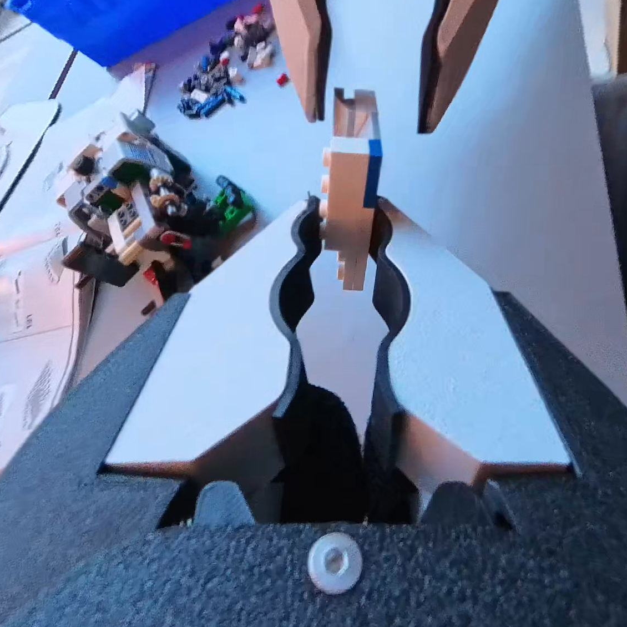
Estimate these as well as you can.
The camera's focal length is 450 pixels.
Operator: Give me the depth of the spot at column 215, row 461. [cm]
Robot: The depth is 6.9 cm.
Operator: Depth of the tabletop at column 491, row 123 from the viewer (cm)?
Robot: Depth: 22.1 cm.
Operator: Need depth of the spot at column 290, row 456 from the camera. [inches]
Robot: It's roughly 3.3 in from the lens.
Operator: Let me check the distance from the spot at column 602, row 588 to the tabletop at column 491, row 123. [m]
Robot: Around 0.225 m, point to point.
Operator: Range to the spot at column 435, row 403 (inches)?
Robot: Approximately 2.9 in.
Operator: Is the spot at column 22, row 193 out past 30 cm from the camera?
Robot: yes
